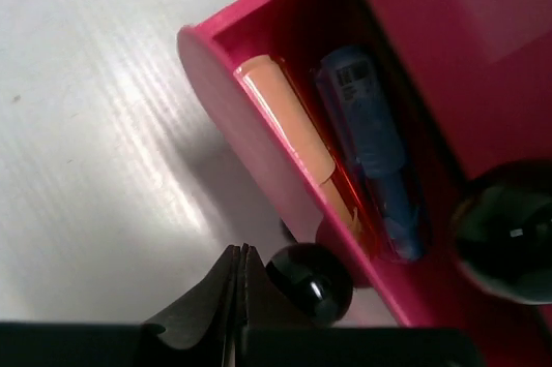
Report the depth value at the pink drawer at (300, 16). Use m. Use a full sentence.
Measured from the camera, the pink drawer at (300, 16) is 0.138 m away.
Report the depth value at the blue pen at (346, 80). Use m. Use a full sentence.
Measured from the camera, the blue pen at (346, 80) is 0.130 m away.
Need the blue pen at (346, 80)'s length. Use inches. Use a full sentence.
The length of the blue pen at (346, 80) is about 3.0 in.
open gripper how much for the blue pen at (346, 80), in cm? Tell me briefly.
Width-wise, the blue pen at (346, 80) comes in at 2.0 cm.
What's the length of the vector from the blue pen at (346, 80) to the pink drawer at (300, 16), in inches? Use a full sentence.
The 3D distance between the blue pen at (346, 80) and the pink drawer at (300, 16) comes to 1.2 in.
